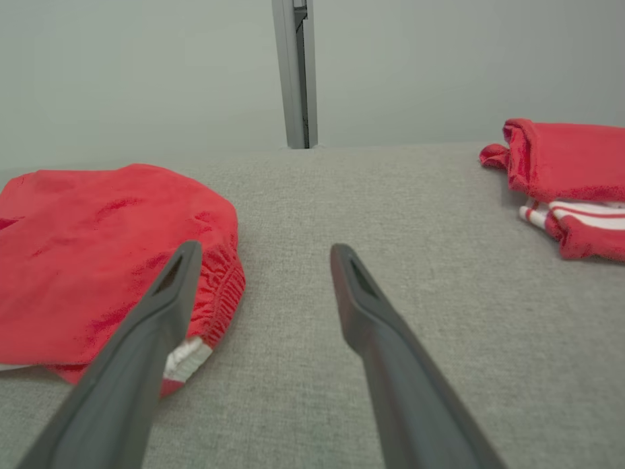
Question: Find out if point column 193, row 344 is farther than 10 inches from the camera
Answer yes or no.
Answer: no

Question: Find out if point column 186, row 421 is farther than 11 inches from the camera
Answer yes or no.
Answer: no

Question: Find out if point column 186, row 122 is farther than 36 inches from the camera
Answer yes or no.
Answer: no

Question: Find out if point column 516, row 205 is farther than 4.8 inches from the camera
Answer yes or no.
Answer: yes

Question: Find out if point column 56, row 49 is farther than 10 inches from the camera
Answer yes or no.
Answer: yes

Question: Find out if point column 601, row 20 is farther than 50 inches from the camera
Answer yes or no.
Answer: no

